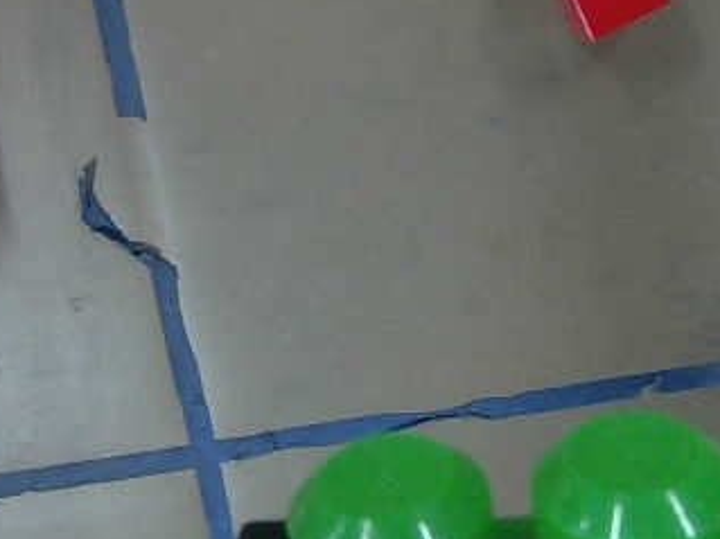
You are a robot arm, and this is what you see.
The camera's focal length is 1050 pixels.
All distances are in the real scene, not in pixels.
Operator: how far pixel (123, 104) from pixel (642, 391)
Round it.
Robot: Between pixel (123, 104) and pixel (642, 391), the distance is 23 centimetres.
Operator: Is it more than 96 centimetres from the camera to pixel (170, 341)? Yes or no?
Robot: no
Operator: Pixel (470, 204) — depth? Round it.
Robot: Along the camera's viewing axis, pixel (470, 204) is 39 centimetres out.
